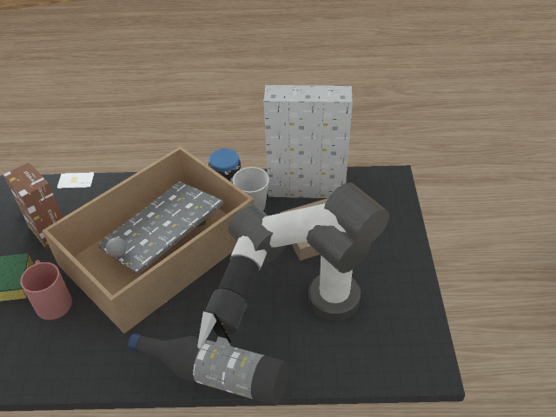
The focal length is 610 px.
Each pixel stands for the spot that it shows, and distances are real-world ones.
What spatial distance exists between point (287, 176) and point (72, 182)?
569 millimetres

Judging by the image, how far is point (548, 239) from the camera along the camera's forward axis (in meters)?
2.62

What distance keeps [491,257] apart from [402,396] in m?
1.56

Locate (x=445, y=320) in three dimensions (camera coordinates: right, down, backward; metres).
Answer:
(0.349, 0.233, -1.263)

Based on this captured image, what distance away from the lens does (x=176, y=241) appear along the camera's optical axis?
4.276 feet

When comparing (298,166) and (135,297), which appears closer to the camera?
(135,297)

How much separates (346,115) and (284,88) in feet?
0.49

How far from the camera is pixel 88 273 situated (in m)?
1.22

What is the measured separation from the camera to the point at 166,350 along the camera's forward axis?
1092mm

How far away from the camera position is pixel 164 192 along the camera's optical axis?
4.968 ft

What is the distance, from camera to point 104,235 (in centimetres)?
143.8

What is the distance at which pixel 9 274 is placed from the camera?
132.4 centimetres

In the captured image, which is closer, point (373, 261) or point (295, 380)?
point (295, 380)

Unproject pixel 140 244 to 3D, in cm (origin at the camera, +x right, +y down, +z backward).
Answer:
(-30.0, 7.9, -132.2)

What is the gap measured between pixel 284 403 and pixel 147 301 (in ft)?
1.15

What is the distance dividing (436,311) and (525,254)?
1467mm

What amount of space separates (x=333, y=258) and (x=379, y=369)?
0.828 feet

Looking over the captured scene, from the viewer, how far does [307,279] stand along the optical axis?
1.34m

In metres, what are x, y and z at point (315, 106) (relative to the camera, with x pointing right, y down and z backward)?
(0.082, -0.221, -1.310)

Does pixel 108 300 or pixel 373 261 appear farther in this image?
pixel 373 261

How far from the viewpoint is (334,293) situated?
1232 mm
